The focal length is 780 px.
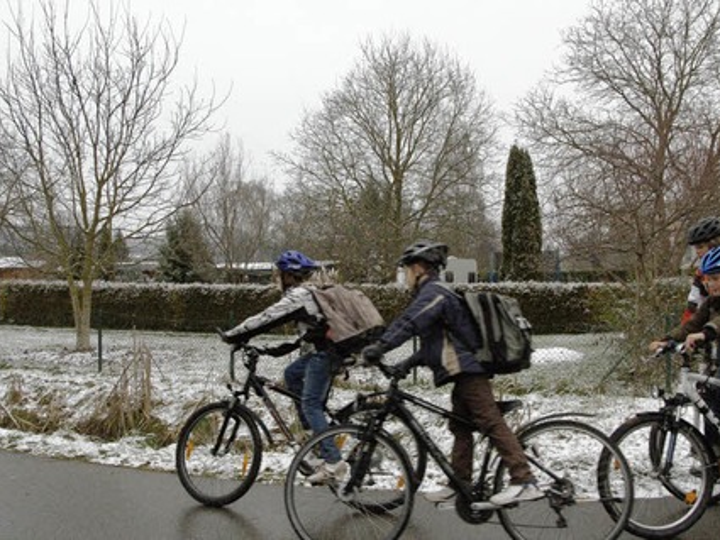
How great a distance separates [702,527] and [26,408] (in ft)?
22.6

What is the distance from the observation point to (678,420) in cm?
452

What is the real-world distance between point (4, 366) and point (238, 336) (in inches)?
349

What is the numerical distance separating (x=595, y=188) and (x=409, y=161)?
53.4ft

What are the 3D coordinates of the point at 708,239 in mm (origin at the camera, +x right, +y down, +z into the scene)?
(2543, -222, 5763)

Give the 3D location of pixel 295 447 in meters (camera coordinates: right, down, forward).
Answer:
(-0.45, 1.23, 5.38)

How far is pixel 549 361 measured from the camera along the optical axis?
13.6 m

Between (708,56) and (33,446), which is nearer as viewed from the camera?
(33,446)

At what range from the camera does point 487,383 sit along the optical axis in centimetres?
422

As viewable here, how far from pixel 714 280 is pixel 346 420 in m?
2.39

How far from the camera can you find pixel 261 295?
72.6 ft

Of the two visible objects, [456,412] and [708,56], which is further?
[708,56]

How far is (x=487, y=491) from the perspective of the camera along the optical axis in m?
4.24

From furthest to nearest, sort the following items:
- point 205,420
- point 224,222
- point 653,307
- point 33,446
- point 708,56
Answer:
point 224,222, point 708,56, point 653,307, point 33,446, point 205,420

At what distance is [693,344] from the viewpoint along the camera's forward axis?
4.58 metres

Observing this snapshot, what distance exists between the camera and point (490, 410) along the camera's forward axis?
4.18 m

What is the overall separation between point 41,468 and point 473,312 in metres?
4.12

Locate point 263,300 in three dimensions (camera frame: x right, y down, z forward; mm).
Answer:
(-2743, 865, 22074)

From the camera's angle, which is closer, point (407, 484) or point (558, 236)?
point (407, 484)

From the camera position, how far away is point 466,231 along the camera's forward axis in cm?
3124

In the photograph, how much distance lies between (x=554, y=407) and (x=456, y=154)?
81.2 feet

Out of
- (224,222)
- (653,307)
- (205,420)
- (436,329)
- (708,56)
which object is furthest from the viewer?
(224,222)

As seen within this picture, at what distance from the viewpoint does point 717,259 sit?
478 centimetres
